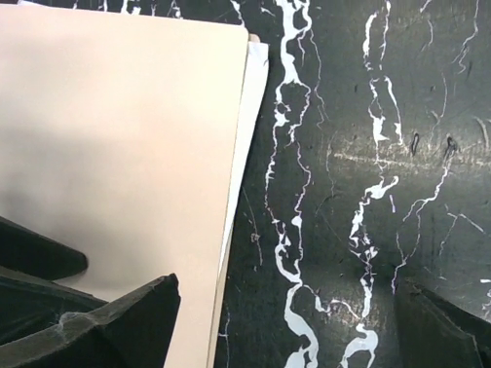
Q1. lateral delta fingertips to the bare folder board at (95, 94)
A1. 0.145 meters left

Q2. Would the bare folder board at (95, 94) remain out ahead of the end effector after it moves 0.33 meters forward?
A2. nope

